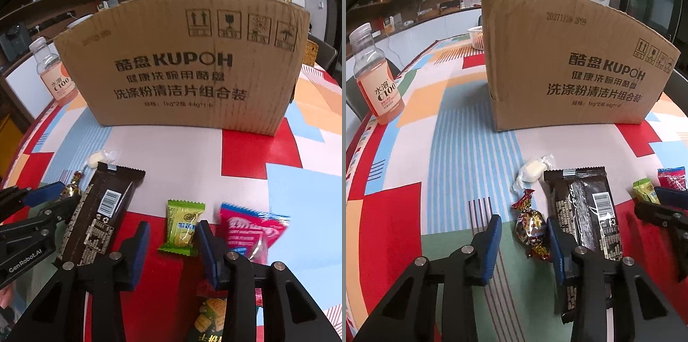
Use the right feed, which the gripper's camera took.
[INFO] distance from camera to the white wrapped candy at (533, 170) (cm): 14.5
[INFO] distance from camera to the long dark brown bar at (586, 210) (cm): 11.7
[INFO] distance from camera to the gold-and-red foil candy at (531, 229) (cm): 11.1
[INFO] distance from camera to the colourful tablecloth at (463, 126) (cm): 19.2
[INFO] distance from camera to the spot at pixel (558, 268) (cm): 7.3
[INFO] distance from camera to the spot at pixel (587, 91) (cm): 14.5
